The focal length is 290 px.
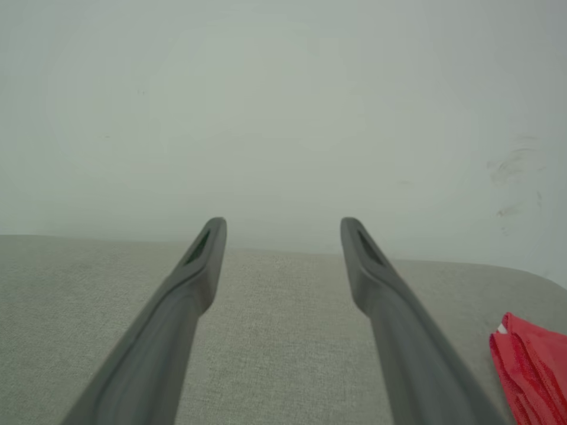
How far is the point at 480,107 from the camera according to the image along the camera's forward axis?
1.683 feet

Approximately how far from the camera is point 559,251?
58.0cm

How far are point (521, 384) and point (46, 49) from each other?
0.937m

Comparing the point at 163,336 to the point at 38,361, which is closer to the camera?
the point at 163,336

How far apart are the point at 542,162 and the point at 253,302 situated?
23.13 inches

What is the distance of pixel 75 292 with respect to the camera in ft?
1.198

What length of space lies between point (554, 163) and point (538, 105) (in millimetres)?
116

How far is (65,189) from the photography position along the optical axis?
2.374 ft

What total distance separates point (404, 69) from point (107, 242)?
62.3 cm

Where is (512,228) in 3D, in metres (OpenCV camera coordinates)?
(0.466, 0.033, 0.580)

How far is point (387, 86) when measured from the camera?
0.525m

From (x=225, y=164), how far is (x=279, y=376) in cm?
46.7

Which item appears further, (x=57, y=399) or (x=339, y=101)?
(x=339, y=101)

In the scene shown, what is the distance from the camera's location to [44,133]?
26.58 inches

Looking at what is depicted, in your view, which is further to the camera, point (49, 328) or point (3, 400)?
point (49, 328)

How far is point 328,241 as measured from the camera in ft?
2.153

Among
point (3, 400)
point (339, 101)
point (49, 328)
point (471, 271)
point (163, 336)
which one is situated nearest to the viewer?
point (163, 336)

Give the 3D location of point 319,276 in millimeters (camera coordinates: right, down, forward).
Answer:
(50, 88, 403)

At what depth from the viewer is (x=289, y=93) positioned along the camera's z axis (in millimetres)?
555

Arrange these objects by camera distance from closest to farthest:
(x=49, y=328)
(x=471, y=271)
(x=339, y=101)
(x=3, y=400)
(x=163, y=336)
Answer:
(x=163, y=336), (x=3, y=400), (x=49, y=328), (x=471, y=271), (x=339, y=101)

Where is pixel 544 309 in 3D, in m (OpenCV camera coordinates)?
(0.321, 0.119, 0.347)

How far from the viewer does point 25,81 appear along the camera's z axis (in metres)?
0.634

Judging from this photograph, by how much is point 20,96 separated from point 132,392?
35.26 inches
